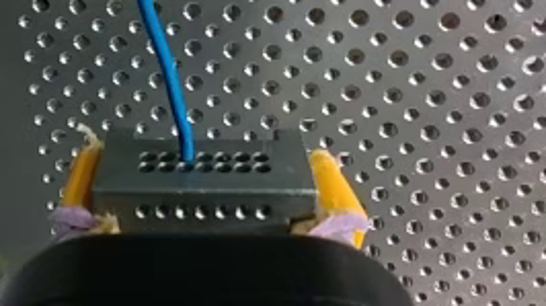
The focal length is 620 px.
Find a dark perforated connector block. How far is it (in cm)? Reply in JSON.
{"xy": [245, 189], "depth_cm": 12.2}
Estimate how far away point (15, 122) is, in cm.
35.7
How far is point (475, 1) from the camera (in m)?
0.286
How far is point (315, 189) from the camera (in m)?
0.121
